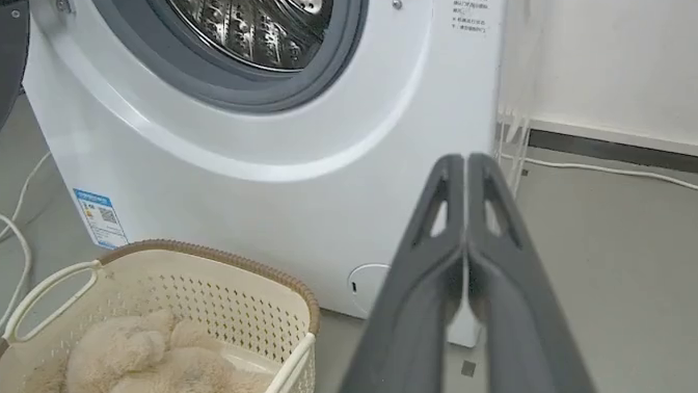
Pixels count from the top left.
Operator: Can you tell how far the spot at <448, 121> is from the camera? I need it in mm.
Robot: 464 mm.
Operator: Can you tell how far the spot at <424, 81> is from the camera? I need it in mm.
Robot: 451 mm.
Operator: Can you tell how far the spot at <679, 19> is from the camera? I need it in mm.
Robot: 752 mm.
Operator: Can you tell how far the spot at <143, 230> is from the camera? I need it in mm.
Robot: 795 mm.
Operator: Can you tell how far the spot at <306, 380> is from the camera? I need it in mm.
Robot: 564 mm.
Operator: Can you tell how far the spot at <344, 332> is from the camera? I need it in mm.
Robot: 721 mm.
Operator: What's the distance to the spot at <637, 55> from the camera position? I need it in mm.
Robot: 818 mm.
